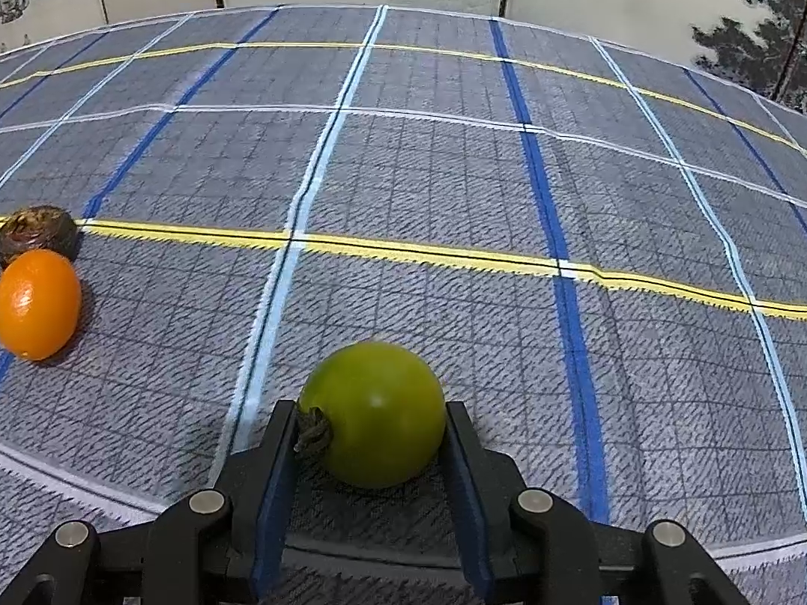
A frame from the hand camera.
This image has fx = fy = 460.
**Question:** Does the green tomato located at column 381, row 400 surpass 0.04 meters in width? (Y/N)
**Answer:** N

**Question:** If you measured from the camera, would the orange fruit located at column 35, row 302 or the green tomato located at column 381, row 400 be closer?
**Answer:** green tomato

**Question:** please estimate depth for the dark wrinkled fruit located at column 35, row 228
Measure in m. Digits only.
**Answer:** 0.152

